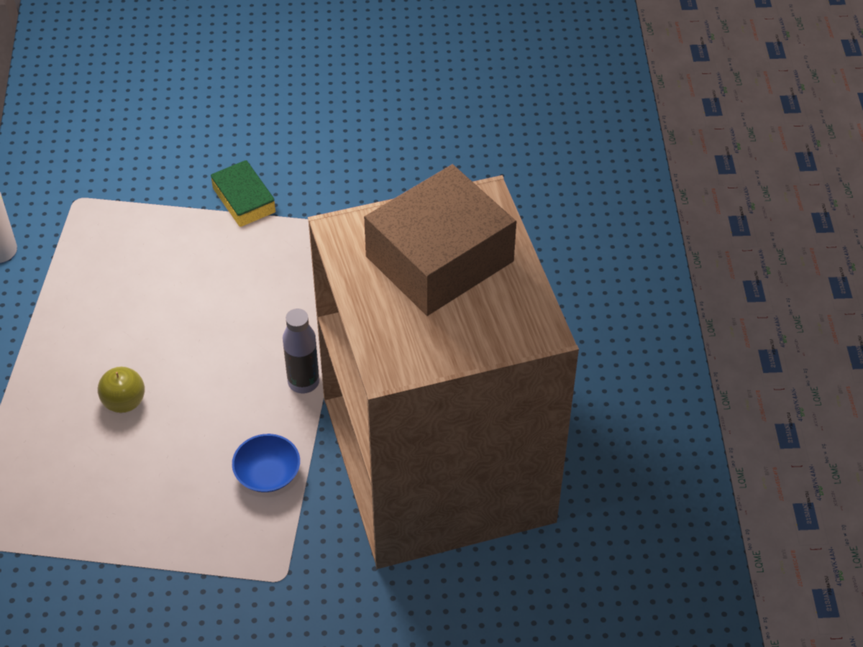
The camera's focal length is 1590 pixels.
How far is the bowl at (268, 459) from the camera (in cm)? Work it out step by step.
True size ≈ 8.4 cm
Edge pixels: (243, 484), (288, 440)
Size in the image = sqrt((288 - 243)^2 + (484 - 440)^2) = 63 px
Depth = focal length * true size / size in the image = 1590 * 8.4 / 63 = 212.0 cm
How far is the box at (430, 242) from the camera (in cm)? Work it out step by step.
True size ≈ 15.2 cm
Edge pixels: (383, 273), (495, 202)
Size in the image = sqrt((495 - 383)^2 + (273 - 202)^2) = 133 px
Depth = focal length * true size / size in the image = 1590 * 15.2 / 133 = 181.7 cm
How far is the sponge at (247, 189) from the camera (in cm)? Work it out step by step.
True size ≈ 6.9 cm
Edge pixels: (225, 205), (261, 180)
Size in the image = sqrt((261 - 225)^2 + (205 - 180)^2) = 44 px
Depth = focal length * true size / size in the image = 1590 * 6.9 / 44 = 249.3 cm
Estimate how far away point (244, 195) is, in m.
2.39
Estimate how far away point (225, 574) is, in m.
2.03
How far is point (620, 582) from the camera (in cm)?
202.6
